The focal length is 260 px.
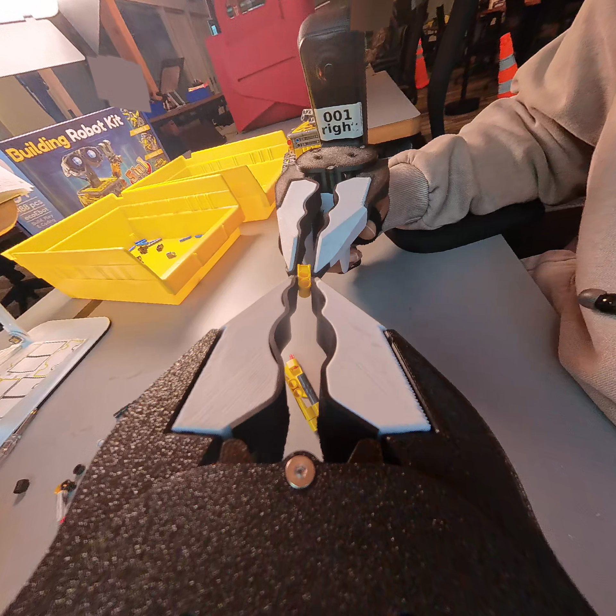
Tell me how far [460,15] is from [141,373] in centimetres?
126.6

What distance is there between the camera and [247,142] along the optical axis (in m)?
0.581

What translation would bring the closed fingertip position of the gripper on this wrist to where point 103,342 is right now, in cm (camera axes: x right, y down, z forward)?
(-27.2, 6.0, 19.1)

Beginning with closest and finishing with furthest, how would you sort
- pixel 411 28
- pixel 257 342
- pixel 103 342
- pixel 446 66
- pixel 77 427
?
pixel 257 342 → pixel 77 427 → pixel 103 342 → pixel 446 66 → pixel 411 28

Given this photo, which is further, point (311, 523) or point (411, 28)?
point (411, 28)

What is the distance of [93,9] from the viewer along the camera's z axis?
0.432 m

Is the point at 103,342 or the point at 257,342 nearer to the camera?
the point at 257,342

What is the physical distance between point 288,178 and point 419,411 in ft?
0.693

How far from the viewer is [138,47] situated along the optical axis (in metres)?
3.387

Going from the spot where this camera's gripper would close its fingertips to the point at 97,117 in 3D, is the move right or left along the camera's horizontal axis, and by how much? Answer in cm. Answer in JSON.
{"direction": "left", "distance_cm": 40.5}

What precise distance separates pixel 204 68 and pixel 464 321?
19.141 feet

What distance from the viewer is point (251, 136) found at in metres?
0.889

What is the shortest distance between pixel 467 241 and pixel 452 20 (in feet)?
3.341

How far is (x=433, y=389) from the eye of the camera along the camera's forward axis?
0.074m

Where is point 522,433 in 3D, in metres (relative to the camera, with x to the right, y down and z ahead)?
(0.136, 0.080, 0.165)

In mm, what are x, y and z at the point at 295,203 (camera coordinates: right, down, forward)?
(-9, -78, 193)

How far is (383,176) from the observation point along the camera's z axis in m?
0.198

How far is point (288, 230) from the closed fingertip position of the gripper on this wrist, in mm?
45

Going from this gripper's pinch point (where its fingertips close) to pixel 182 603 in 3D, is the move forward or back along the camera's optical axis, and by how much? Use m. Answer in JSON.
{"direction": "back", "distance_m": 0.115}

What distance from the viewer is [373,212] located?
0.202 m

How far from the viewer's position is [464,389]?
19.2 centimetres

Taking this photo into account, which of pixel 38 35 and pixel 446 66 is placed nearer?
pixel 38 35

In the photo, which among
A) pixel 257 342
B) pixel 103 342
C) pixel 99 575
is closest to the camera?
pixel 99 575

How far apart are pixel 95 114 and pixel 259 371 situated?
69.0 centimetres

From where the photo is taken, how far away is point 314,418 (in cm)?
20.0

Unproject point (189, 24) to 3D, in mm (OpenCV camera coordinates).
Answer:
(-1875, -4489, 4098)

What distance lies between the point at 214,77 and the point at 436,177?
5713 millimetres
